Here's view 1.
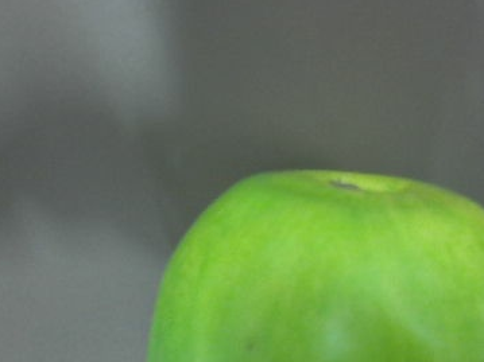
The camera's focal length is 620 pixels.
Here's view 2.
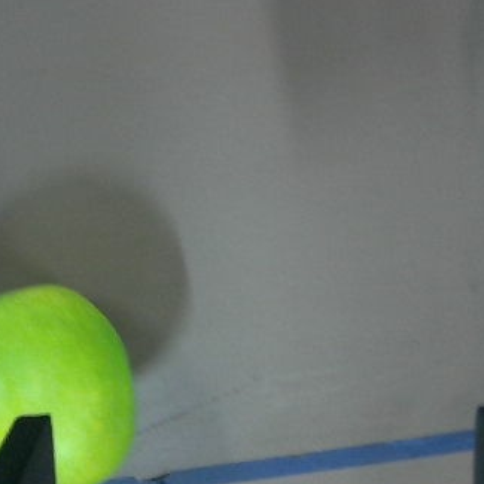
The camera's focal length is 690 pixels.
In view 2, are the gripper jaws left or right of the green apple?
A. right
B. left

A

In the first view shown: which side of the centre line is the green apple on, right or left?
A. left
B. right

B

